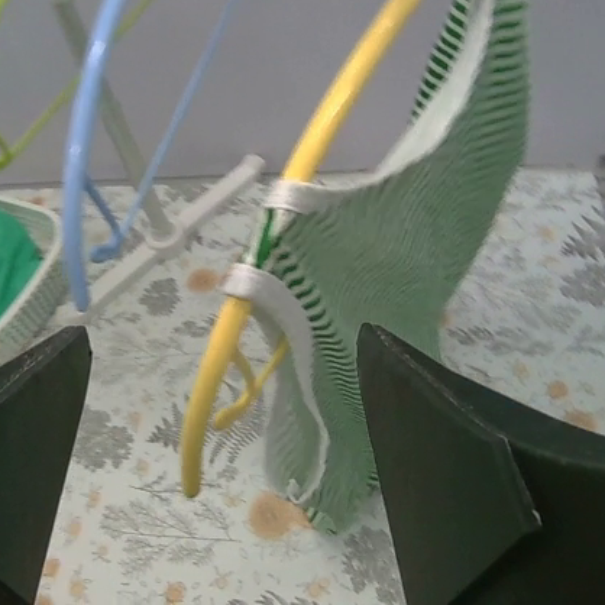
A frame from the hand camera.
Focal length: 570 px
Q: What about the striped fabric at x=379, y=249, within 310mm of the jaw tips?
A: Yes
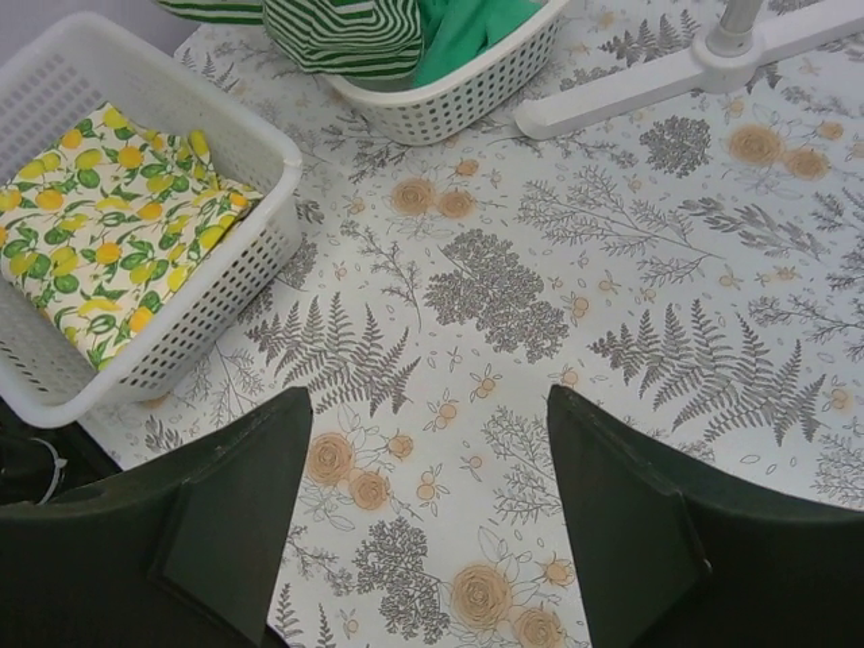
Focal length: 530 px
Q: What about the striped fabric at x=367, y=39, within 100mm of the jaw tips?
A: No
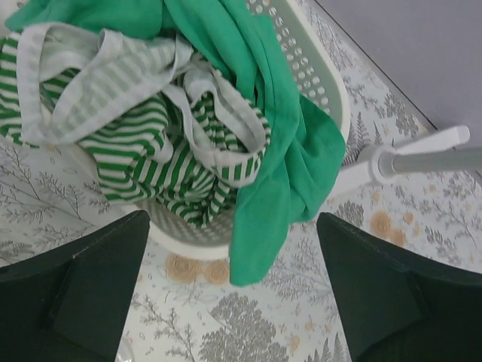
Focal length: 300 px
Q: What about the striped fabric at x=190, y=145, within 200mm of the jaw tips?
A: Yes
